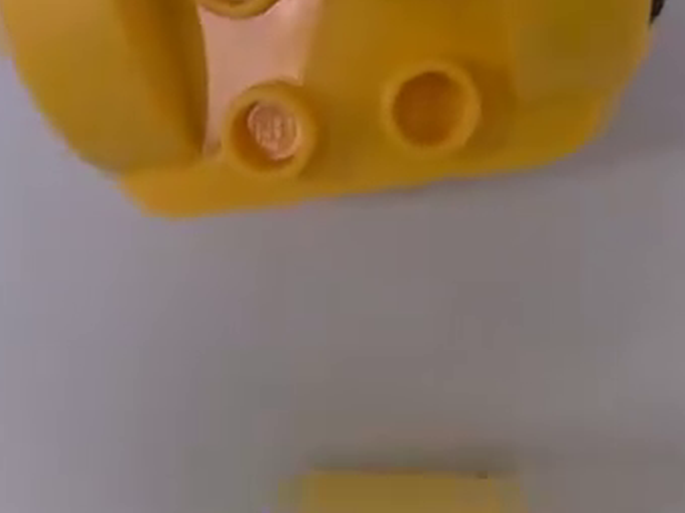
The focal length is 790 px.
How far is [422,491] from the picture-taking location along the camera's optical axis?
4.24 inches

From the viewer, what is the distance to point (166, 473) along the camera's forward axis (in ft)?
0.396

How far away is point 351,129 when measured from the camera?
7.7 cm

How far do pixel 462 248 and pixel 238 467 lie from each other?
0.048 metres

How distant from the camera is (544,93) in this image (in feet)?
0.248

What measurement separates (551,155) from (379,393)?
0.045 metres

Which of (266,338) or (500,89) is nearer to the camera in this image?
(500,89)

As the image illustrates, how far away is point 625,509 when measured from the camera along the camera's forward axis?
11.5cm

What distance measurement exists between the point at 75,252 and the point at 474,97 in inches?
2.47

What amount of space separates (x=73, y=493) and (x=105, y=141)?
0.233 feet

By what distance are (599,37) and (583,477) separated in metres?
0.069

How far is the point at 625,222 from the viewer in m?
0.100

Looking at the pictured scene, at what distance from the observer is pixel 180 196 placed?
0.277 feet

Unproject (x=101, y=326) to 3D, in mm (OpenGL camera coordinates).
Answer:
(-34, -10, -113)

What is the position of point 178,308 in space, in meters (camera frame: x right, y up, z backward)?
(-0.023, -0.007, -0.111)

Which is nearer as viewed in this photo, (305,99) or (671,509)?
(305,99)

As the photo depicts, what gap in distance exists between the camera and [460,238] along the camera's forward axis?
10.3 cm

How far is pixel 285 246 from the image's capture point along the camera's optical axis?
106 millimetres

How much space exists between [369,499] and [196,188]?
0.050m

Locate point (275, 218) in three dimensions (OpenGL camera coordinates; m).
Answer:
(-0.009, 0.005, -0.105)

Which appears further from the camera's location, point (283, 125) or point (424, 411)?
point (424, 411)
